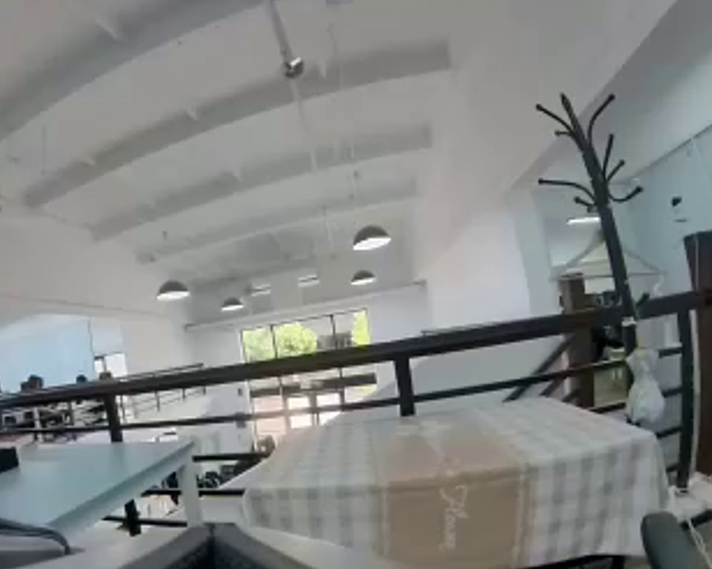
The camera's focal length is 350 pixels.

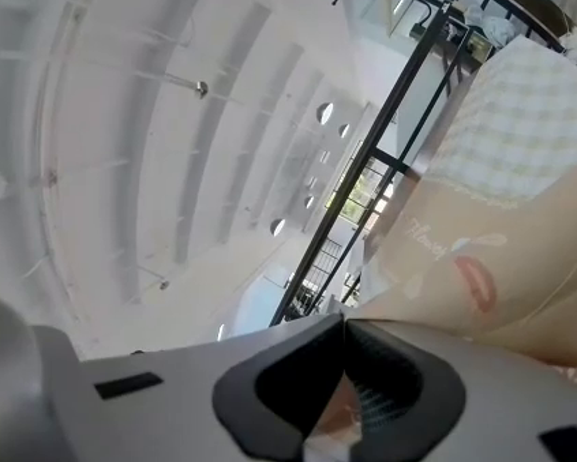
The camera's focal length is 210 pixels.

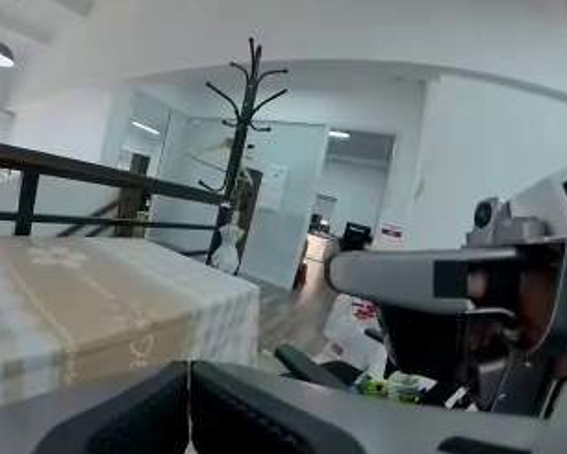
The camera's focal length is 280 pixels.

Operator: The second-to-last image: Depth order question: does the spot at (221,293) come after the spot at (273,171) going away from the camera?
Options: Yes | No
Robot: Yes
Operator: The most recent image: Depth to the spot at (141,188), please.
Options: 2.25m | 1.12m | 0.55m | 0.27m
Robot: 1.12m
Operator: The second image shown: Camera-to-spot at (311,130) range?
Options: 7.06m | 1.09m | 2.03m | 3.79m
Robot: 3.79m
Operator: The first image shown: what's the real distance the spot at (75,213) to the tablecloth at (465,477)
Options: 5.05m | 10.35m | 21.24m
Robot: 5.05m
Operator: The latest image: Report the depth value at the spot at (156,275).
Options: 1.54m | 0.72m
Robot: 0.72m
